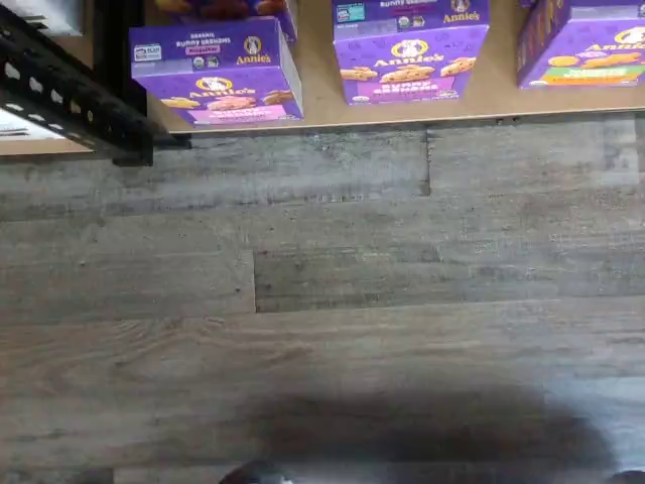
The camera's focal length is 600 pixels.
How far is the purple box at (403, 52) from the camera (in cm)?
58.3
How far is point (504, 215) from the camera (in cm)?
79.0
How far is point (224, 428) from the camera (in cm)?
80.6
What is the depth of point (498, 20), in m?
0.737
